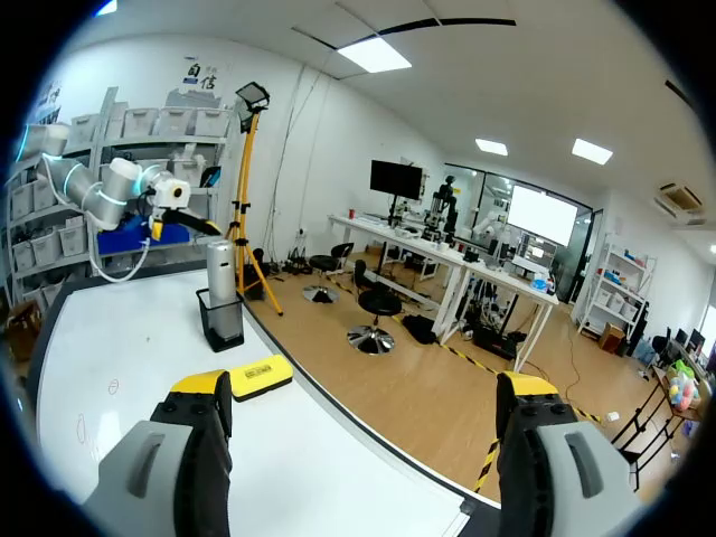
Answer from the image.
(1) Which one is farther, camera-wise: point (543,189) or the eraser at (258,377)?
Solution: point (543,189)
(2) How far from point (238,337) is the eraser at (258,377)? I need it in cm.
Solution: about 12.3 cm
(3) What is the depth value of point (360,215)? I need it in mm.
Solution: about 2882 mm
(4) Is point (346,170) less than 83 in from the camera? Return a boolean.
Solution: false
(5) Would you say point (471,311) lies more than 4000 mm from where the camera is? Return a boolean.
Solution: false
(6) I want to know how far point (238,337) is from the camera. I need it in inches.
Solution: about 15.7 in
